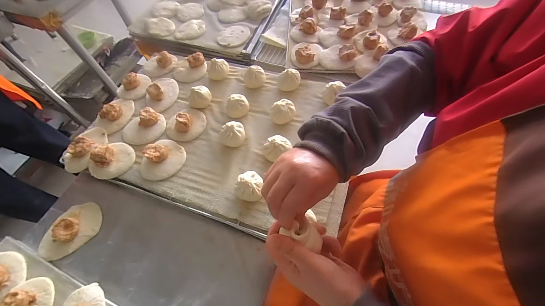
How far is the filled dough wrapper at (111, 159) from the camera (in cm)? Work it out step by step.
Edge pixels: (88, 161), (135, 161)
Actual span ≈ 9.8 cm
Apparent span = 135 - 88 = 47 px
Focal length ≈ 240 px
Distance = focal length × actual span / apparent span = 240 × 9.8 / 47 = 50.0 cm
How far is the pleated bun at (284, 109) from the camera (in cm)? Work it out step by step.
Edge pixels: (283, 98), (283, 124)
Actual span ≈ 5.8 cm
Apparent span = 124 - 98 = 26 px
Distance = focal length × actual span / apparent span = 240 × 5.8 / 26 = 53.5 cm
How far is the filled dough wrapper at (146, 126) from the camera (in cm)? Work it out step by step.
Edge pixels: (159, 113), (130, 144)
Actual span ≈ 9.8 cm
Apparent span = √((159 - 130)² + (144 - 113)²) = 42 px
Distance = focal length × actual span / apparent span = 240 × 9.8 / 42 = 56.0 cm
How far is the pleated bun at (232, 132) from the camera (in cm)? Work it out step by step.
Edge pixels: (232, 121), (232, 147)
Actual span ≈ 5.7 cm
Apparent span = 147 - 121 = 26 px
Distance = focal length × actual span / apparent span = 240 × 5.7 / 26 = 52.6 cm
